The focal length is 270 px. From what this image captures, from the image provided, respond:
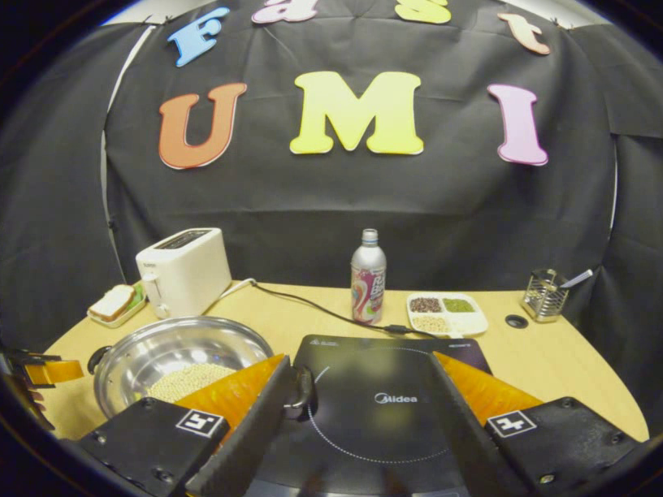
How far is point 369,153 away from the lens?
0.656m

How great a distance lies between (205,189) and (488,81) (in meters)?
0.947

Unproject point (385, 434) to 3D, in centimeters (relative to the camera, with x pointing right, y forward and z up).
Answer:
(4.8, 19.0, -21.0)

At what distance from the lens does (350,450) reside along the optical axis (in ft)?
0.567

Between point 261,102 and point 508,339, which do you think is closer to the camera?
point 508,339

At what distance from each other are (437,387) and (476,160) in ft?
2.278

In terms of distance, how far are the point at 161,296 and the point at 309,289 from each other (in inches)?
14.33

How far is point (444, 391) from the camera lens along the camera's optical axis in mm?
96

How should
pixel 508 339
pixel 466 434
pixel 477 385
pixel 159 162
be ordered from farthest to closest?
pixel 159 162
pixel 508 339
pixel 477 385
pixel 466 434

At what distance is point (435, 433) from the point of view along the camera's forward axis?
18.1 cm

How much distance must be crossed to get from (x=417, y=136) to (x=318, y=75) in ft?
1.206

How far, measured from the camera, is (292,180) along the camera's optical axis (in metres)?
0.708

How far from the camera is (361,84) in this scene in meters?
0.607

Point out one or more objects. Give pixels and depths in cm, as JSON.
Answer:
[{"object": "flat black induction cooktop", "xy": [370, 416], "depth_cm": 22.0}, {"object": "slim metal bottle", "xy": [368, 278], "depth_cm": 45.9}]

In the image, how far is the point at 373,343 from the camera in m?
0.361

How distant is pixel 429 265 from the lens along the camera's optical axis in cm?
70.4

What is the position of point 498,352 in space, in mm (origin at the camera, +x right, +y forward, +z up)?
(284, 345, -202)

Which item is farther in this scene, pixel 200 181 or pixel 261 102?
pixel 200 181
